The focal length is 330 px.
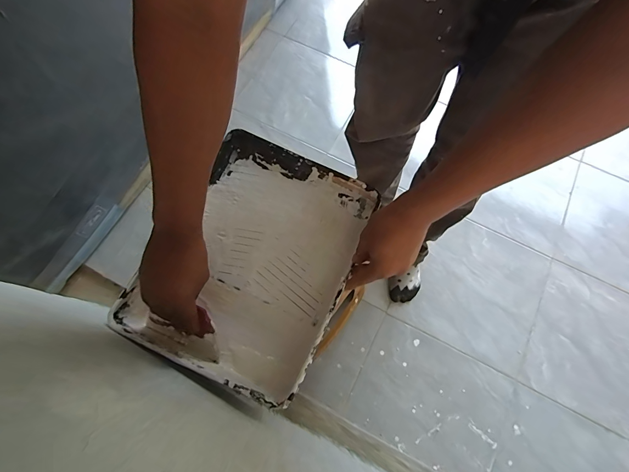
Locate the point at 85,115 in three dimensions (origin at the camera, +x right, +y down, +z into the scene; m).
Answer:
(-0.499, -0.263, 0.712)

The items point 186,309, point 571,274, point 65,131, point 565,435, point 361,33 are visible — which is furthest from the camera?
point 571,274

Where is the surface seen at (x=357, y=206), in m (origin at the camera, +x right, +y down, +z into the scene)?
(0.072, -0.050, 0.546)

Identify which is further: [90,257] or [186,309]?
[90,257]

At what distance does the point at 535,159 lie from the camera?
0.974ft

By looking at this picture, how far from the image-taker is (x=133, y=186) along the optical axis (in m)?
0.986

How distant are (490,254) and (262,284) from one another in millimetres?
799

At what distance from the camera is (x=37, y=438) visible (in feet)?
0.541

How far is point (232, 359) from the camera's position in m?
0.490

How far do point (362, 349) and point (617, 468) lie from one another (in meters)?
0.691

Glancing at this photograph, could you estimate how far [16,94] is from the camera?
55.8 cm

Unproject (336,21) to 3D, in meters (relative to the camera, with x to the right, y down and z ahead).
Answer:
(0.129, -1.248, 1.899)

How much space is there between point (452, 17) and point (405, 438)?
911 millimetres

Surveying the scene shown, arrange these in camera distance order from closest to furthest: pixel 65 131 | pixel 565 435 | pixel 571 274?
pixel 65 131 < pixel 565 435 < pixel 571 274

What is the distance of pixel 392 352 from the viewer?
0.910 metres

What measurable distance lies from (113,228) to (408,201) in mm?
928

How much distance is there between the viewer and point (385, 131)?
65.1cm

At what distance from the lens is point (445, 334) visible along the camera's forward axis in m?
0.934

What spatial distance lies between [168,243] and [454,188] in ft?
1.095

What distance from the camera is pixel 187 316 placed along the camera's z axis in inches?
16.39

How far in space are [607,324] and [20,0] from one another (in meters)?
1.493

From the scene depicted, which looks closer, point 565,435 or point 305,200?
point 305,200

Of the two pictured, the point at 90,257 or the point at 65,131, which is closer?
the point at 65,131
